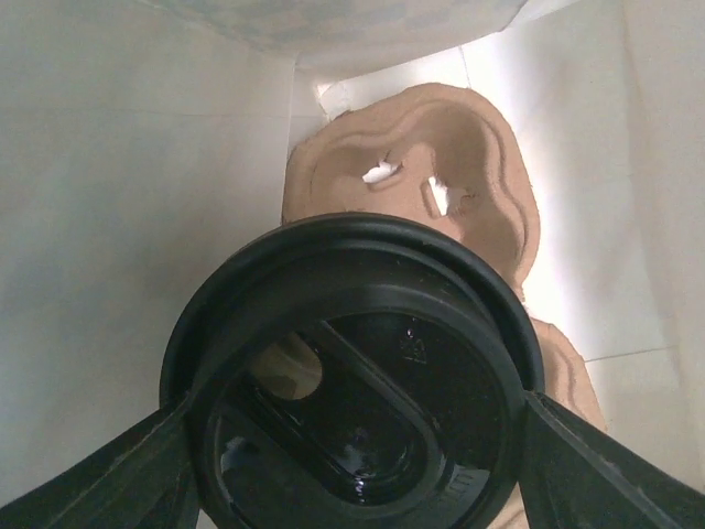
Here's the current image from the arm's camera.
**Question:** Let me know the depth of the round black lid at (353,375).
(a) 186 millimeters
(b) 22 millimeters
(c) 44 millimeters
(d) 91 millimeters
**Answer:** d

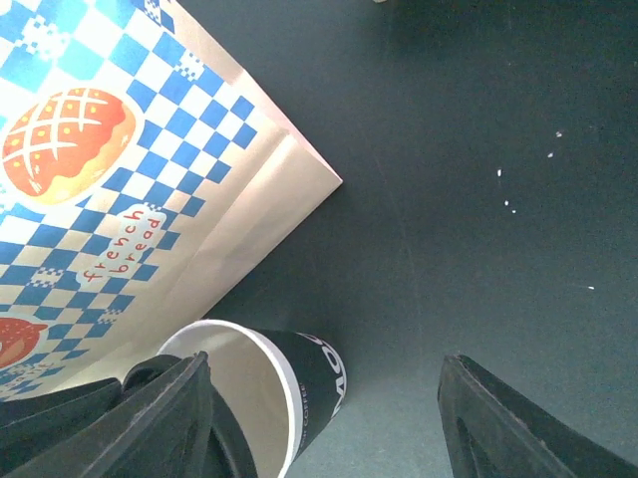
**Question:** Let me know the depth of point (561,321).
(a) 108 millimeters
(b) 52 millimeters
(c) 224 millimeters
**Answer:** c

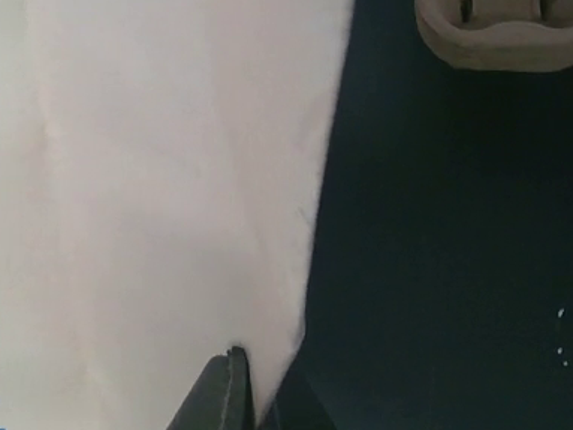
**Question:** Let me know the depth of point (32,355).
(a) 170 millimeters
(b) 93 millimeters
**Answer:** a

